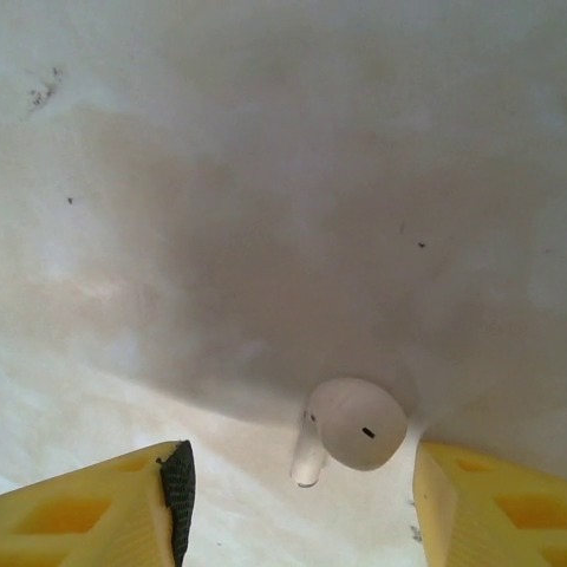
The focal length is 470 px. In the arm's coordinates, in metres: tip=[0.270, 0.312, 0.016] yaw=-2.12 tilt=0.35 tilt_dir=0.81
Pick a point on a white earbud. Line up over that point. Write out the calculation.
White earbud: at (353, 422)
Spot straight below the gripper: (313, 444)
Gap right in the image ≈ 0.009 m
Gap up in the image ≈ 0.012 m
Image right, in the arm's axes = (cos(yaw), sin(yaw)) = (cos(-2.12), sin(-2.12)) = (-0.522, -0.853)
Image up, in the arm's axes = (-sin(yaw), cos(yaw)) = (0.853, -0.522)
Move = gap right × image right + gap up × image up = 0.009 × (-0.522, -0.853) + 0.012 × (0.853, -0.522) = (0.006, -0.014) m
New position = tip + move = (0.270, 0.312) + (0.006, -0.014) = (0.276, 0.298) m
Length of the move = √(0.006² + (-0.014)²) = 0.015 m
Already lined up (within 0.02 m)? 0.015 < 0.02, so yes
